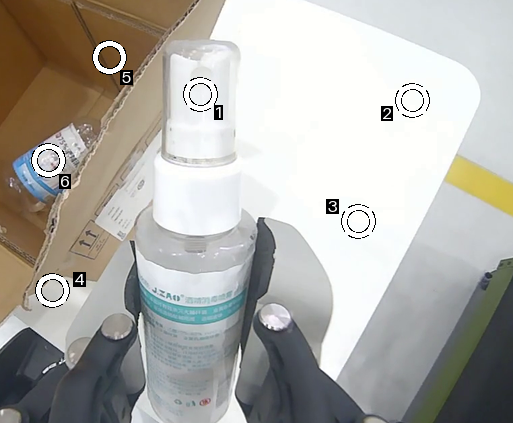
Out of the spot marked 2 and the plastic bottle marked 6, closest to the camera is the plastic bottle marked 6.
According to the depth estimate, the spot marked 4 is three hundred eighty-six millimetres from the camera.
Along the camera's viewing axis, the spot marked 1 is seventy-nine millimetres out.
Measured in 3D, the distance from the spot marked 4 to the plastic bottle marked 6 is one hundred seventy-two millimetres.
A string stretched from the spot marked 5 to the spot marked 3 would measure three hundred fifty-six millimetres.
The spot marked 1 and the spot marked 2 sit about four hundred fifty-nine millimetres from each other.
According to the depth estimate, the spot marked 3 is four hundred nineteen millimetres from the camera.
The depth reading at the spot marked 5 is three hundred seventy millimetres.
